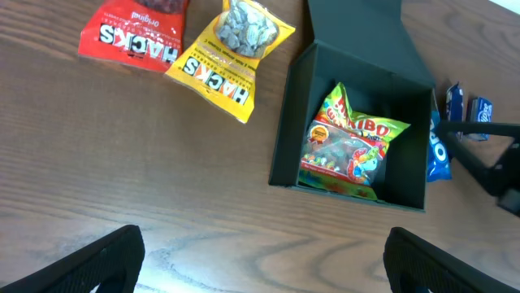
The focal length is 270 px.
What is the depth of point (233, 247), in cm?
34.4
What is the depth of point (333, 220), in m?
0.394
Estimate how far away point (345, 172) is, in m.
0.385
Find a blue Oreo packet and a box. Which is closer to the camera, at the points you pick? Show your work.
Blue Oreo packet: at (439, 172), depth ≈ 43.2 cm
Box: at (361, 54), depth ≈ 34.8 cm
Compare the depths: 34.8 < 43.2
Closer to the camera: box
